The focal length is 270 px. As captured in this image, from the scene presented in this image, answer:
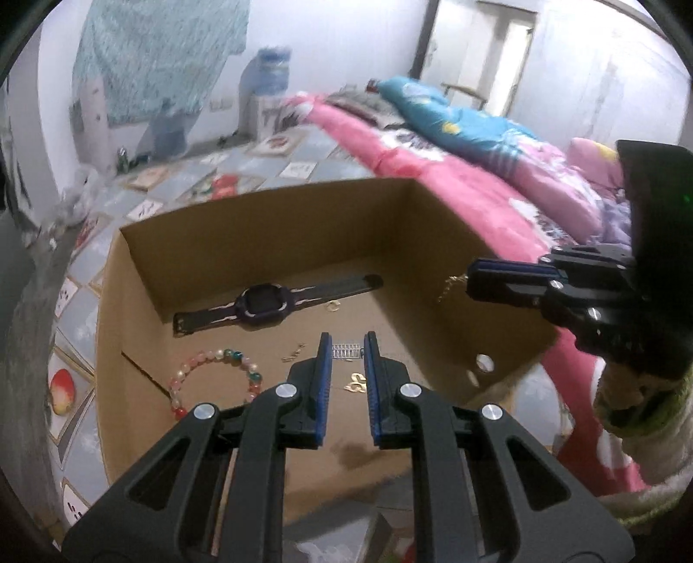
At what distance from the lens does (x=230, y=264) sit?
247mm

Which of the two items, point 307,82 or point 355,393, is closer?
point 355,393

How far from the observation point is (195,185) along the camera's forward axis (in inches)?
16.18

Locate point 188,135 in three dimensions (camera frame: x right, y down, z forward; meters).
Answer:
(-1.240, -1.100, 1.582)

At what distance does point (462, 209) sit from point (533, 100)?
253.6 cm

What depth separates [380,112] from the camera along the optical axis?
66.5cm

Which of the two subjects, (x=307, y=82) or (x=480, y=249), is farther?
(x=307, y=82)

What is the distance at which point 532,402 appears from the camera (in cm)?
23.0

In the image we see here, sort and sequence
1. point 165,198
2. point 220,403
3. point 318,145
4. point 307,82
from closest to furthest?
point 220,403 < point 165,198 < point 318,145 < point 307,82

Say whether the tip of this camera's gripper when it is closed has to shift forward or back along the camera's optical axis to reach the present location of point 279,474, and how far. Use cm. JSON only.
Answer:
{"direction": "back", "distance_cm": 7.8}

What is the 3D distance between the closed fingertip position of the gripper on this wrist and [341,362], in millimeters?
122

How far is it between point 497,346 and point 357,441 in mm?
157

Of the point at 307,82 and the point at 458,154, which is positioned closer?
the point at 458,154

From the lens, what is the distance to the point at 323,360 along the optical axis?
9.8 cm

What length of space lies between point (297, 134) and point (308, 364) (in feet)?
1.992

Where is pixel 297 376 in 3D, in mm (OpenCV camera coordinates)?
(-18, 36, 90)

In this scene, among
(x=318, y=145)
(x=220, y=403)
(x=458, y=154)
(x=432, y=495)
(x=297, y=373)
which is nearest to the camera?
(x=432, y=495)

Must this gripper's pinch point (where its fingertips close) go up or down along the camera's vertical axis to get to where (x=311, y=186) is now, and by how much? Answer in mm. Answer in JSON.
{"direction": "up", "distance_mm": 117}

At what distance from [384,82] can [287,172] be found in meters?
0.604

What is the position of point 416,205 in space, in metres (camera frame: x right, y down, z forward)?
(0.075, -0.078, 0.278)

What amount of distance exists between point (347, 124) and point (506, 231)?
48.8 cm

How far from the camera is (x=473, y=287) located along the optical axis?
131 millimetres

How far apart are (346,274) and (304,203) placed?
0.106 meters

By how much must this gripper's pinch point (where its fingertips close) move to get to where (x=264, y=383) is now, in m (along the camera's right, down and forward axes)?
(-0.074, 0.060, 0.085)

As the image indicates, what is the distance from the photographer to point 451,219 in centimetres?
24.2

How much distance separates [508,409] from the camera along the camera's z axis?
0.225m

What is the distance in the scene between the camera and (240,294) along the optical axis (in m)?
0.257
